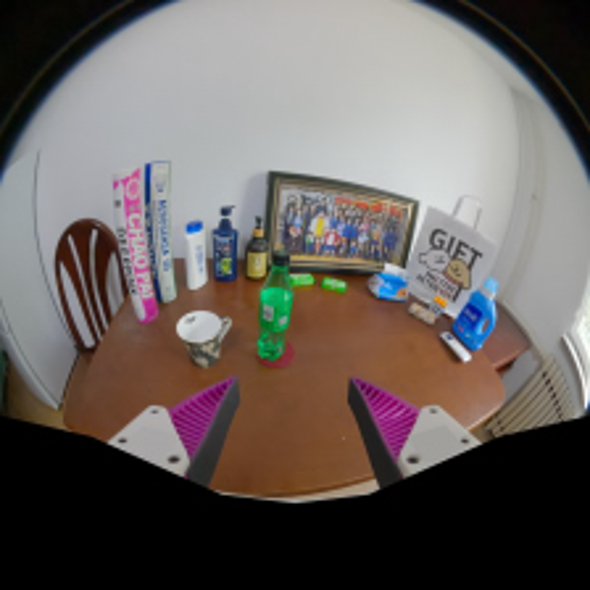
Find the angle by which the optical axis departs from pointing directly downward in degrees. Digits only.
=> 56
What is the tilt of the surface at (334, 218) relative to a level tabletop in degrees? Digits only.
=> 80
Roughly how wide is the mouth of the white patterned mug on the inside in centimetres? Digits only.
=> 9
